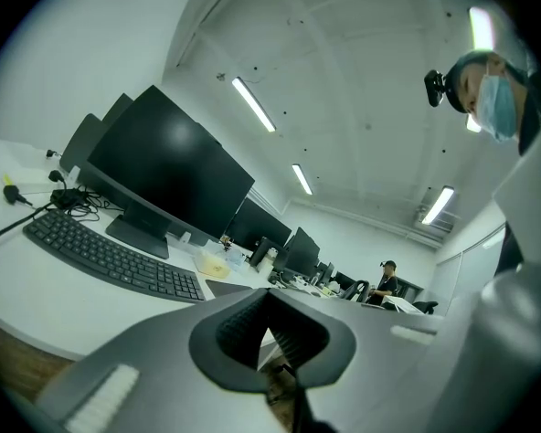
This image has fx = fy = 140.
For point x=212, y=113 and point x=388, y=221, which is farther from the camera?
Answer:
Point x=388, y=221 is the more distant one.
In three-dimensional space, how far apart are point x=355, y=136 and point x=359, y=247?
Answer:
About 2.91 meters.
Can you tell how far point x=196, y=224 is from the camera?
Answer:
0.45 meters, roughly.
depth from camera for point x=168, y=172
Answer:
Maybe 0.35 meters.
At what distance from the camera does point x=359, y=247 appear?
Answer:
Roughly 3.56 meters from the viewpoint.
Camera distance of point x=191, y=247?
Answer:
0.62 meters or so.
